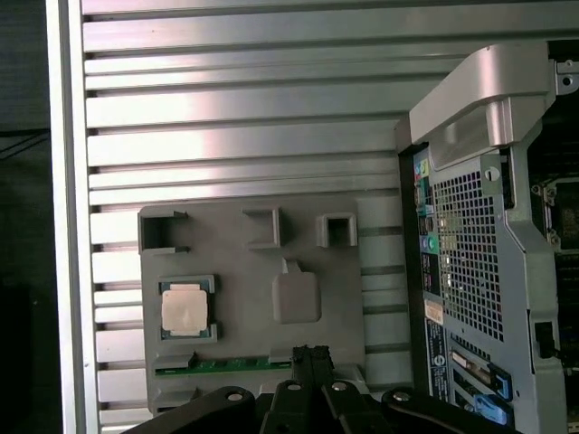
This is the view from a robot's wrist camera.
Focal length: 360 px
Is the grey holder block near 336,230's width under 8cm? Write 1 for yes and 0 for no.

1

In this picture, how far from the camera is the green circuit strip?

34.0cm.

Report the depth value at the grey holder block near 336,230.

34.9cm.

